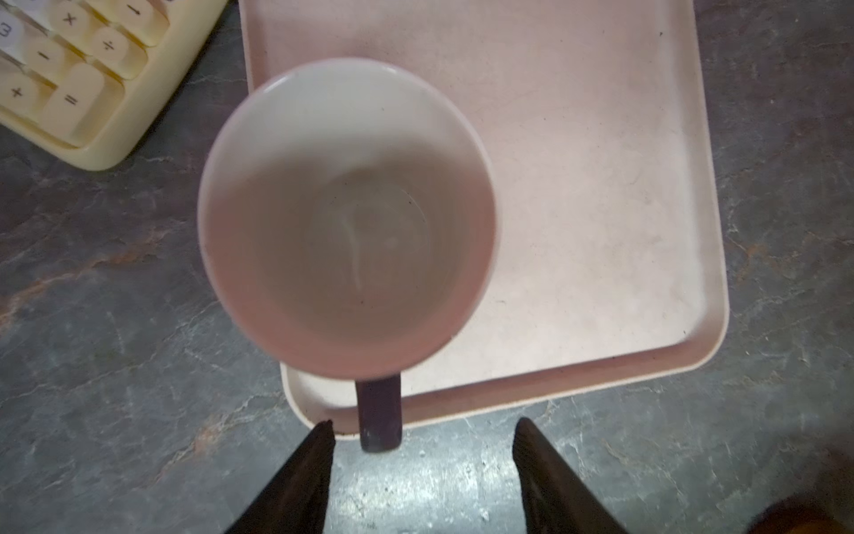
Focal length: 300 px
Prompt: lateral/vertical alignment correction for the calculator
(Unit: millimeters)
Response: 151 millimetres left / 105 millimetres up.

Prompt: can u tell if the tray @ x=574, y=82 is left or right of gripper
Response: Right.

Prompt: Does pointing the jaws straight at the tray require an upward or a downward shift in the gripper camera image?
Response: Up.

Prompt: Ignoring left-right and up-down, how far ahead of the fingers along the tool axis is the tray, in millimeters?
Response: 158 millimetres.

